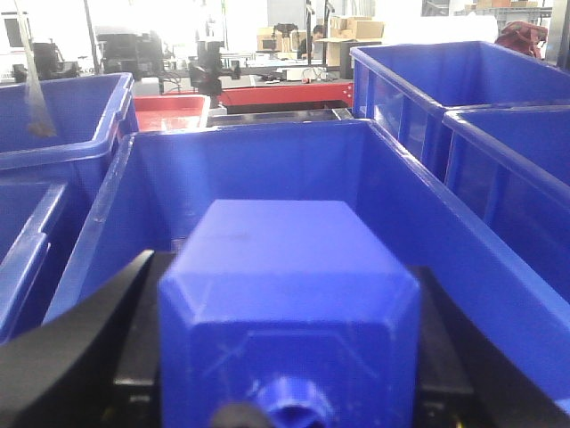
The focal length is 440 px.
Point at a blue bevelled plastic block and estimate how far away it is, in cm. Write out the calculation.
Location: (289, 311)
Endpoints: (160, 314), (419, 314)
Size in the image = 419 − 160 = 259 px
Actual size ≈ 4.3 cm
Distance = focal length × actual size / size in the image = 440 × 4.3 / 259 = 7.3 cm
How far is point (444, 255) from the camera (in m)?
0.437
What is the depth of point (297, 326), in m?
0.067
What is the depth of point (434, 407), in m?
0.074
